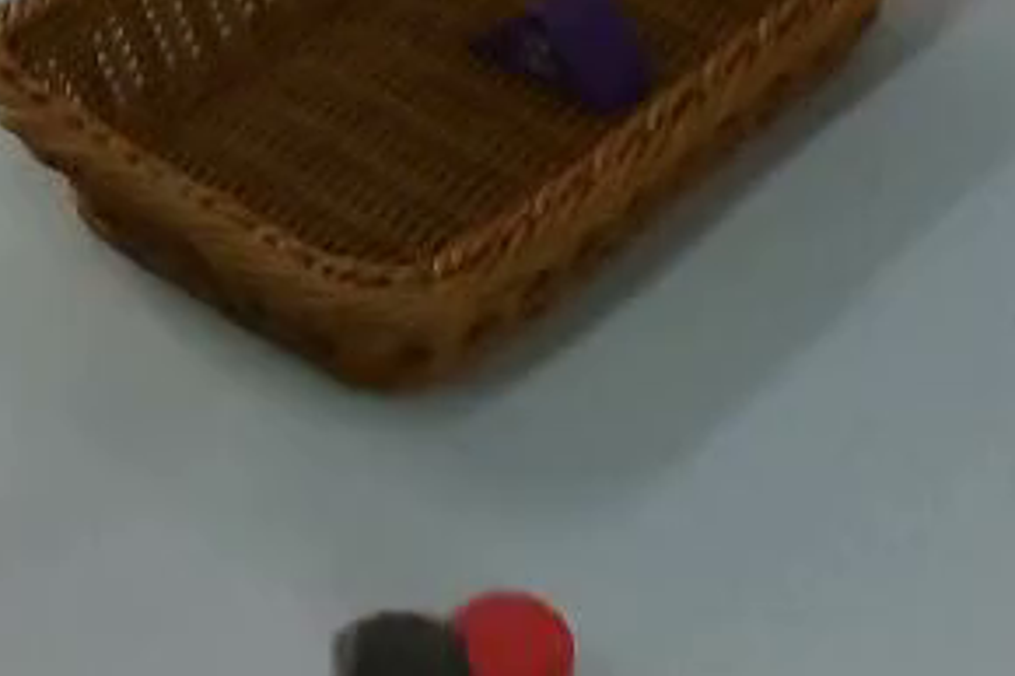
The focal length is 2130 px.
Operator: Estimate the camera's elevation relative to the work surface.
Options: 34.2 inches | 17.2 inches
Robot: 17.2 inches
